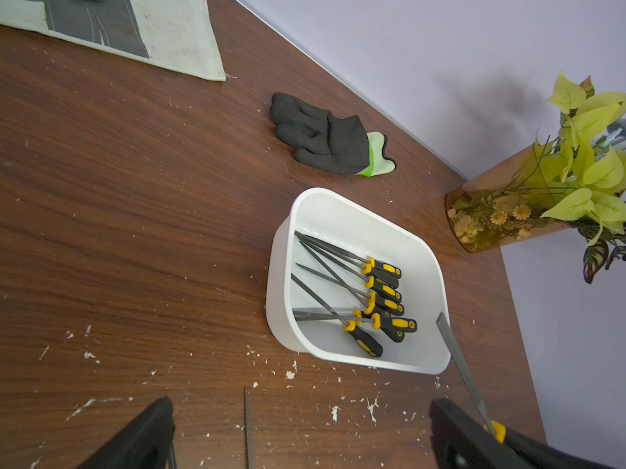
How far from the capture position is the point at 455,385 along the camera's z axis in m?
0.417

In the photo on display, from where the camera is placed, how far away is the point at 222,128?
319 mm

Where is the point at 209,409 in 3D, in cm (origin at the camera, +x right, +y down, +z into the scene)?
(-8.9, 13.9, 20.9)

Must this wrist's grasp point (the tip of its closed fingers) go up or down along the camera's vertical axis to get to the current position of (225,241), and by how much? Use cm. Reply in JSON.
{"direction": "up", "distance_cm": 4.9}

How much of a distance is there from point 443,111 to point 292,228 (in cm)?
51.1

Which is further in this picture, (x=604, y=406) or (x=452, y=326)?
(x=604, y=406)

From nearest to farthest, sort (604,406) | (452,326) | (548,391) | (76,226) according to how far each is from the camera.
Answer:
(76,226)
(452,326)
(604,406)
(548,391)

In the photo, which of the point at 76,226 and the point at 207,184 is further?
the point at 207,184

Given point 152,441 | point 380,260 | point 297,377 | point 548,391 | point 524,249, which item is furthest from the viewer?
point 524,249

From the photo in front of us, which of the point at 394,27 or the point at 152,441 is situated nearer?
the point at 152,441

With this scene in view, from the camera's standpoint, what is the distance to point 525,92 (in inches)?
21.89

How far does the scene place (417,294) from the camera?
1.252ft

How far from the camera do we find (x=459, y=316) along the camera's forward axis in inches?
19.43

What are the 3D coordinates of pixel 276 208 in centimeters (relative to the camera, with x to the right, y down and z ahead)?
(-4.6, -2.8, 32.6)

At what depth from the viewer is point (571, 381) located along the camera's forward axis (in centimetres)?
57.0

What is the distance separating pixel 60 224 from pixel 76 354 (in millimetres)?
95

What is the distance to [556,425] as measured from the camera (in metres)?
0.560

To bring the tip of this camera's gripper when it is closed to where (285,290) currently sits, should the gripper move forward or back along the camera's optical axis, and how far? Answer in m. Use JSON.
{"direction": "forward", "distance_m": 0.127}

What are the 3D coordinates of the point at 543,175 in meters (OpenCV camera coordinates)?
(0.381, -0.090, 0.468)

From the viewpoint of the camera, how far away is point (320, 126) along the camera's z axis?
1.301ft

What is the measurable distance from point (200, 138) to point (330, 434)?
333 millimetres

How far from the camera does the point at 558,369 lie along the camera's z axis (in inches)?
23.22

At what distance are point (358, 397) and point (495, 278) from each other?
0.513 m

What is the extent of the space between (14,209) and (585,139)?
2.197ft

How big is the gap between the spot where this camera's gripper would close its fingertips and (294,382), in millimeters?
191

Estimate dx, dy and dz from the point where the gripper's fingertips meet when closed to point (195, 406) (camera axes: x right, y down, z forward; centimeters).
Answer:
(-9.3, 7.7, 11.3)

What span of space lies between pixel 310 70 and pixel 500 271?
615 mm
